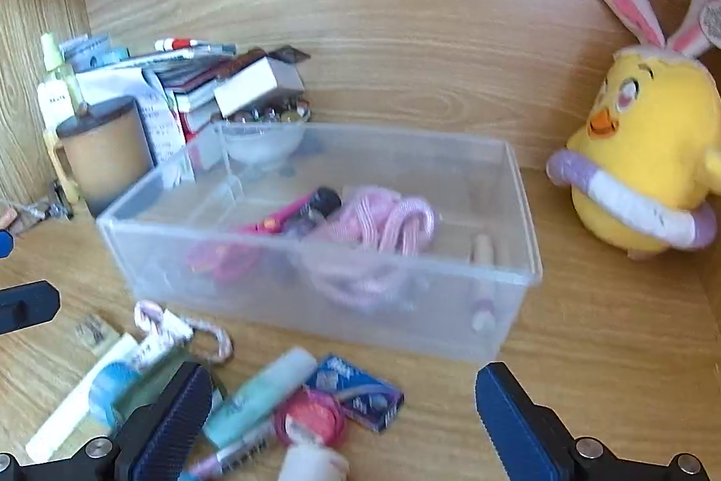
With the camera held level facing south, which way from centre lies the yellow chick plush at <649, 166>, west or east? west
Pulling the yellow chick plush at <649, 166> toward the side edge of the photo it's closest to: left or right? right
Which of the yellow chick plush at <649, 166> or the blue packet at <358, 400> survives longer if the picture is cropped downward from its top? the blue packet
